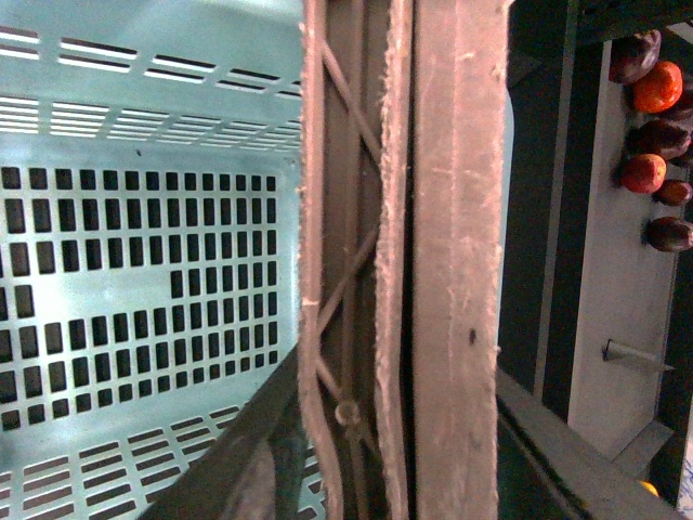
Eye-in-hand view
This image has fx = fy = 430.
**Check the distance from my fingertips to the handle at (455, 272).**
That's about 3.5 cm.

